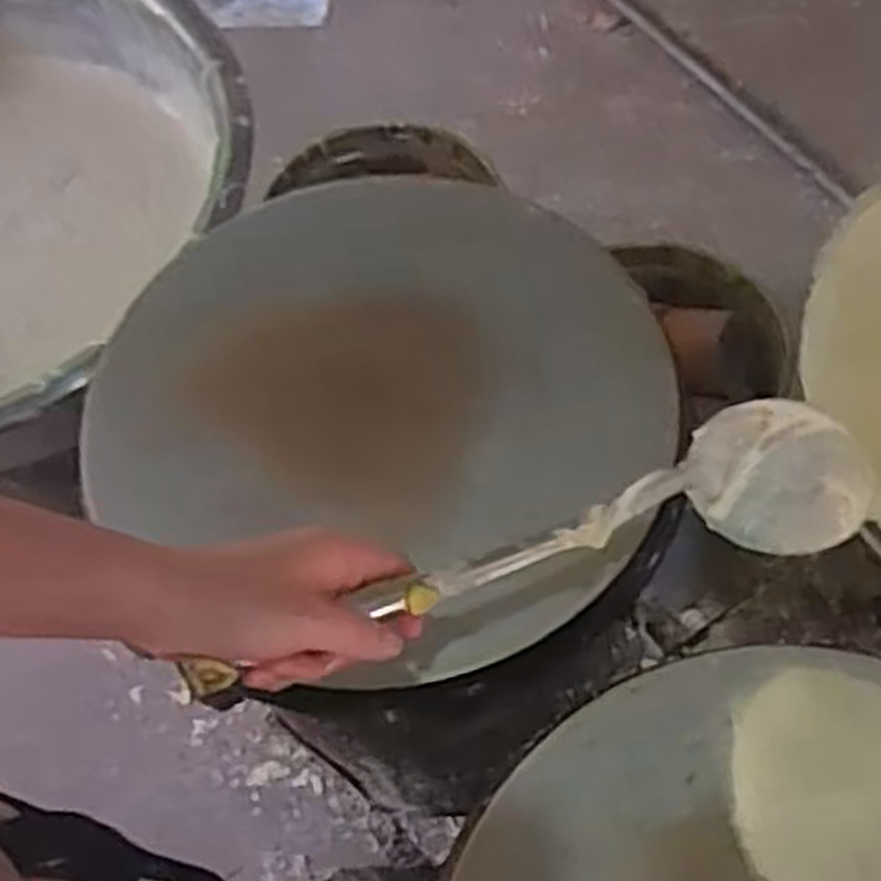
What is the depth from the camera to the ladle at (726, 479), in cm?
52.5
